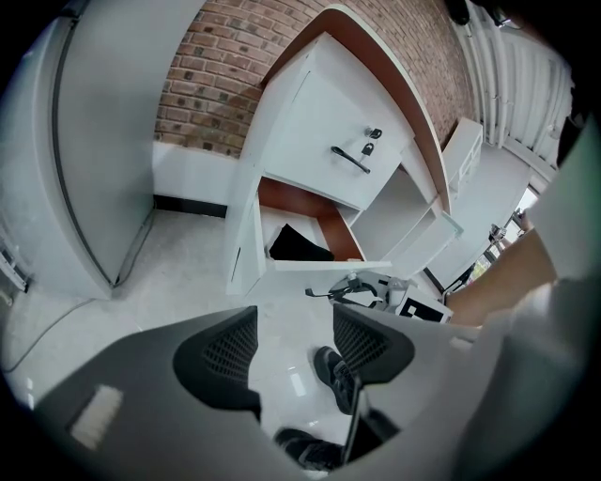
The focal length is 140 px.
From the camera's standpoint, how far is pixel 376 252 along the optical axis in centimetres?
86.5

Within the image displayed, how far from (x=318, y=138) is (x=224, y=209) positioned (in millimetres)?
711

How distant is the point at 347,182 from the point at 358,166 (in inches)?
1.64

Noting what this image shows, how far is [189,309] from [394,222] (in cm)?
108.9

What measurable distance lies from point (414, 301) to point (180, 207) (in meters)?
0.964

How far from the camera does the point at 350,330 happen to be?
0.238 ft

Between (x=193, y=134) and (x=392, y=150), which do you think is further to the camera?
(x=193, y=134)

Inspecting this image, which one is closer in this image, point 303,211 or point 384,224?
point 303,211

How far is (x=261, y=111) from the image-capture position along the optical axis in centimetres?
33.1

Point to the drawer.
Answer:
[247,246]

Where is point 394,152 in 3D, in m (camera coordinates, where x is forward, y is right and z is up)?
(0.275, 0.237, 0.209)

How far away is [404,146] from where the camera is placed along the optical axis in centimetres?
27.8

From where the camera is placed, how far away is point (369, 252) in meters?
0.902

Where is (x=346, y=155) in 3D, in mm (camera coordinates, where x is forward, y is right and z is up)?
(229, 90, 151)

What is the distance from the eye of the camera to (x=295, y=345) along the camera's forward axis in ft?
1.540

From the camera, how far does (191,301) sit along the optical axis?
414mm

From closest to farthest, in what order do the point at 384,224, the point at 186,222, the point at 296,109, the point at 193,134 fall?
the point at 296,109 → the point at 193,134 → the point at 186,222 → the point at 384,224

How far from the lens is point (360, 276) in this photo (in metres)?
0.229
